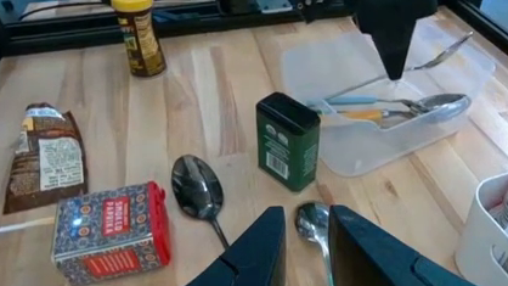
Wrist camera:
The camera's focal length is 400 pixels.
If I poke the brown packet located at (45, 156) on its left side, will it slide toward the centre of the photo? Yes.
If this photo were cut into a left photo and a right photo, which one, left or right, would the brown packet located at (45, 156) mostly fit into? Left.
